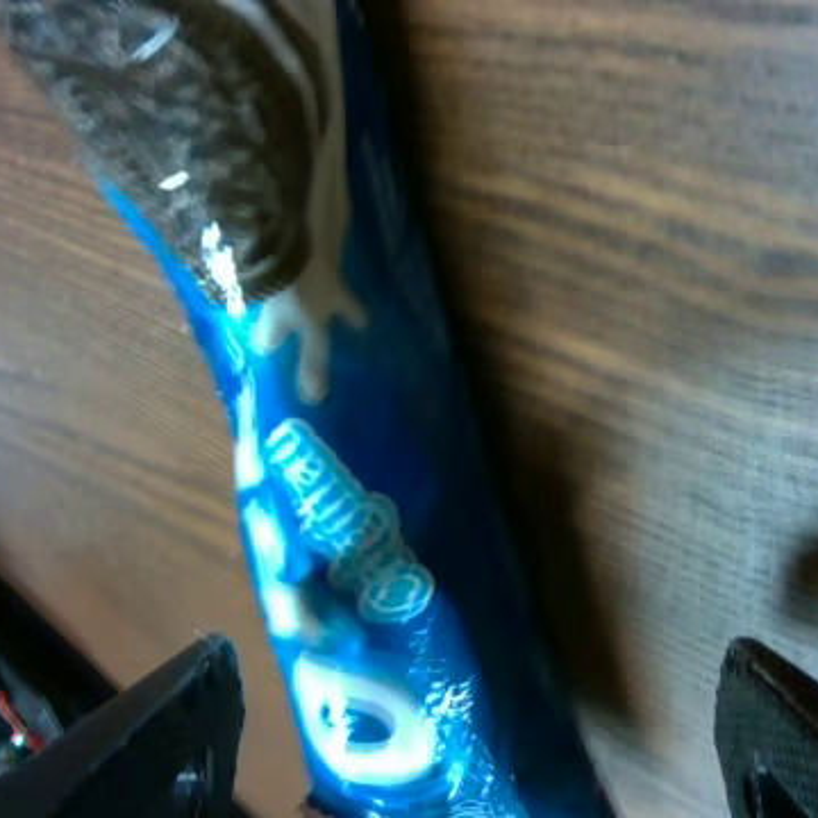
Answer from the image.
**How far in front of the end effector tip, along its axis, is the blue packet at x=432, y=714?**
0.5 centimetres

